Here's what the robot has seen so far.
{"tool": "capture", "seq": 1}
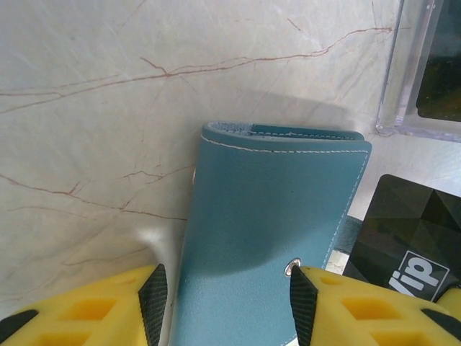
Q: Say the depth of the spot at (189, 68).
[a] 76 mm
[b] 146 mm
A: a
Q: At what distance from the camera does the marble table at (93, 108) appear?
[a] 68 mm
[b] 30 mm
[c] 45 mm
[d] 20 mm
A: a
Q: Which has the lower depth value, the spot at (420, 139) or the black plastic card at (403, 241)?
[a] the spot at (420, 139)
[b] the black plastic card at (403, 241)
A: b
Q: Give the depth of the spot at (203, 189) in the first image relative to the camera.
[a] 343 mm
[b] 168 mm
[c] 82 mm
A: c
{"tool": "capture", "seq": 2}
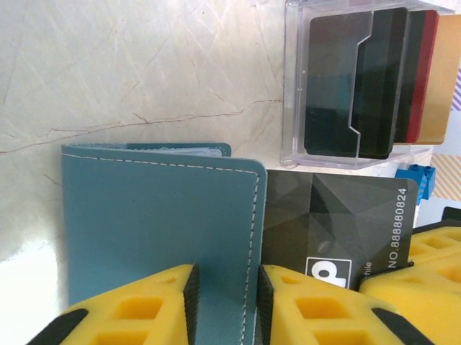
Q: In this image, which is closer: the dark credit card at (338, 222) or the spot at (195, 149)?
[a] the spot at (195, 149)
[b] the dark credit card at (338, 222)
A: b
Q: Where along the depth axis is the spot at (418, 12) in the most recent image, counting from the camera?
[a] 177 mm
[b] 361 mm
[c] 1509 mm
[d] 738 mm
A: a
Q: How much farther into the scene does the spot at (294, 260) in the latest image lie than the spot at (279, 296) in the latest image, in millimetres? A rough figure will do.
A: 23 mm
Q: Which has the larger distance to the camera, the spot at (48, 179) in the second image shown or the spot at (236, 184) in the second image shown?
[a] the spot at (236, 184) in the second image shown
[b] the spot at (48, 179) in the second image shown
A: b
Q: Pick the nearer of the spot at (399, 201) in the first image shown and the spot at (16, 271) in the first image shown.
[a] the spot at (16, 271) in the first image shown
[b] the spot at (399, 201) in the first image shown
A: a
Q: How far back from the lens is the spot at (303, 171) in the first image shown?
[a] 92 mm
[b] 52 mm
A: a
